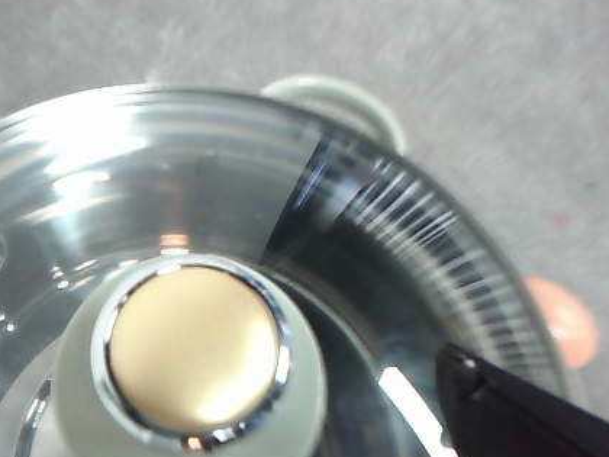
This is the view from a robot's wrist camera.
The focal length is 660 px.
Input: Is the round knob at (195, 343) more or less of a hazard to an arm working on the right side of the view than to one on the left?
Output: less
Input: The round knob lands on which side, right or left, if the image is flipped top-to-bottom?
Output: left
Input: In the picture, is moving to the lid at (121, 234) from the centre a move away from or towards the left edge?
Output: towards
Input: If the screen darkens row by row starting at the bottom, which of the round knob or the lid goes dark first?
Output: the round knob
Input: If this picture were rotated 90 degrees clockwise, which of the lid or the round knob would be further left?
Output: the round knob
